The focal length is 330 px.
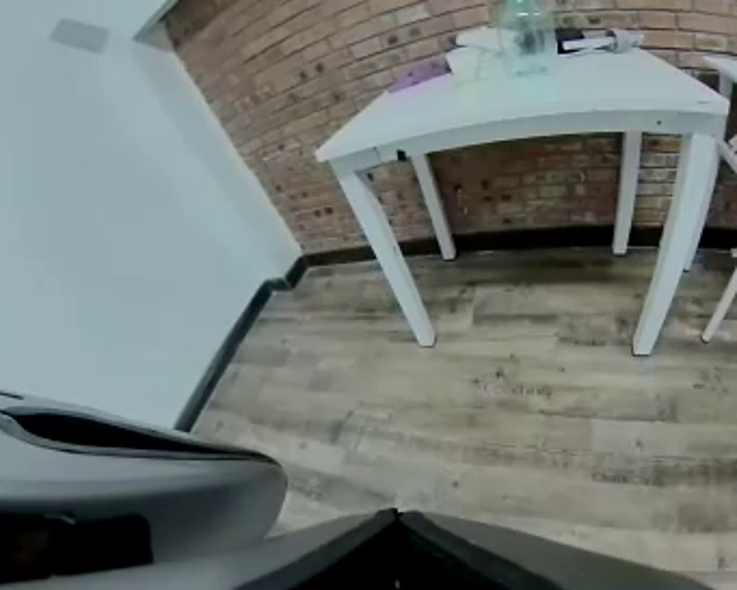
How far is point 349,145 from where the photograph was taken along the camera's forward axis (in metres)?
0.70

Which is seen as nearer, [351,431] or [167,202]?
[351,431]

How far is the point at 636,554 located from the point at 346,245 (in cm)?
169.5

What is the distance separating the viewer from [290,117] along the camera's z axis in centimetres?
130.7

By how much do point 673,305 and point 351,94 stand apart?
1376 mm

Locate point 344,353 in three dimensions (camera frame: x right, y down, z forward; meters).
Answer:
(-0.099, 0.236, 1.309)

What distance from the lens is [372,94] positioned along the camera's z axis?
1.14 m

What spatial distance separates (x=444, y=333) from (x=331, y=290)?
27.40 inches

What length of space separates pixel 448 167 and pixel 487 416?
93.2cm

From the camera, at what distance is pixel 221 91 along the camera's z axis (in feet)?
4.27

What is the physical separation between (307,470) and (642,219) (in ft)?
5.09

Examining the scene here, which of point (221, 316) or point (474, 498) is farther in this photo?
point (221, 316)

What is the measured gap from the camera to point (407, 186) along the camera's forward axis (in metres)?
1.37

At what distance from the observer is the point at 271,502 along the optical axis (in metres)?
0.09

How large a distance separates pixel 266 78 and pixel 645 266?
1.64m

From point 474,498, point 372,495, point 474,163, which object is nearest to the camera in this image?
point 474,498

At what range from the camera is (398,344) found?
1231mm

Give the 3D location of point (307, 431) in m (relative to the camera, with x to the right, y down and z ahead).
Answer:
(-0.226, 0.486, 1.100)

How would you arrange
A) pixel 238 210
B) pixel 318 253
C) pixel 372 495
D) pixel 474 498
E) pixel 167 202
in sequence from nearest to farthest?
pixel 474 498
pixel 372 495
pixel 167 202
pixel 238 210
pixel 318 253

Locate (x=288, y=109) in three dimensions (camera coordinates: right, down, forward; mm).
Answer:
(-331, -767, 1282)

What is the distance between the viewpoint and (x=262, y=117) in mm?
1345

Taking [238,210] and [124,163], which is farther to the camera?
[238,210]

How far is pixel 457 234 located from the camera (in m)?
1.43
